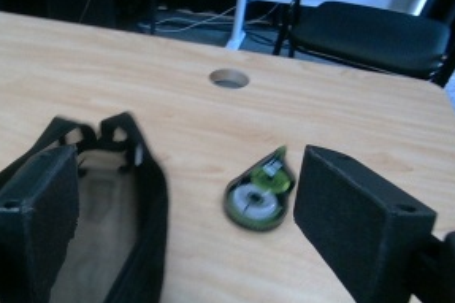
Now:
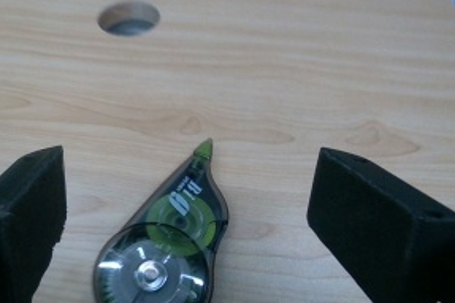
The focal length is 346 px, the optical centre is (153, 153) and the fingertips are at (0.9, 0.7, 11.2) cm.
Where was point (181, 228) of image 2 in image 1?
[270, 181]
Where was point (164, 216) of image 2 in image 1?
[260, 175]
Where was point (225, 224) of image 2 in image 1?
[294, 184]
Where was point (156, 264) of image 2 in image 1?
[259, 192]
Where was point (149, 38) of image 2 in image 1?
[243, 91]
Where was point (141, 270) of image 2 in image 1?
[251, 194]
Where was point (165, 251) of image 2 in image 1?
[263, 188]
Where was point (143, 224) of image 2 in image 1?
[249, 177]
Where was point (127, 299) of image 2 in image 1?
[243, 205]
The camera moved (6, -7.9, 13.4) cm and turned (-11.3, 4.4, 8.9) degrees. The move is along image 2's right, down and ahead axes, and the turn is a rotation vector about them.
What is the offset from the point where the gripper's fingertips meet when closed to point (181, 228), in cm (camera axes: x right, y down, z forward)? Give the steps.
Match in image 1: (270, 181)
Lens distortion: small
Without the rotation = (270, 181) rotated by (11.3, -4.4, -8.9) degrees = (240, 97)
Disparity in y = 97 − 228 = -131 px
Pixels from centre = 97 − 153 = -56 px
Depth = (focal length × move down − pixels from centre × move ahead) / disparity = (346 × (-7.9) − (-56) × 13.4) / (-131) = (-2733.4 − (-750.4)) / (-131) = -1983 / (-131) = 15.1 cm
Right of the camera = (x − centre x) × depth / focal length = (181 − 153) × 15.1 / 346 = 1.2 cm
Down from the camera = (y − centre y) × depth / focal length = (228 − 153) × 15.1 / 346 = 3.3 cm
From the fingertips = (right, down, depth) − fingertips = (1.2, 3.3, 15.1) − (0.9, 0.7, 11.2) = (0.3, 2.6, 3.9) cm
Between the fingers? no
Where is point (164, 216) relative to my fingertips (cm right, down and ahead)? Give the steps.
Match in image 1: (260, 175)
Lens distortion: small
Without the rotation = (260, 175) rotated by (11.3, -4.4, -8.9) degrees = (229, 92)
Disparity in y = 92 − 216 = -124 px
Pixels from centre = 92 − 153 = -61 px
Depth = (focal length × move down − pixels from centre × move ahead) / disparity = (346 × (-7.9) − (-61) × 13.4) / (-124) = (-2733.4 − (-817.4)) / (-124) = -1916 / (-124) = 15.5 cm
Right of the camera = (x − centre x) × depth / focal length = (164 − 153) × 15.5 / 346 = 0.5 cm
Down from the camera = (y − centre y) × depth / focal length = (216 − 153) × 15.5 / 346 = 2.8 cm
From the fingertips = (right, down, depth) − fingertips = (0.5, 2.8, 15.5) − (0.9, 0.7, 11.2) = (-0.4, 2.1, 4.3) cm
Between the fingers? no
